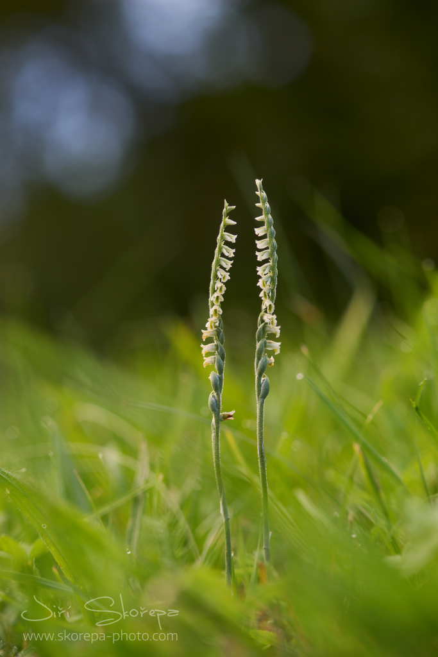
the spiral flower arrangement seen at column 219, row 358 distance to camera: 20.9 centimeters
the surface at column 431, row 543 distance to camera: 17.3 centimeters
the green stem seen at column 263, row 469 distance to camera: 20.6 centimeters
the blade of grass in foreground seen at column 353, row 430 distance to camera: 26.7 centimeters
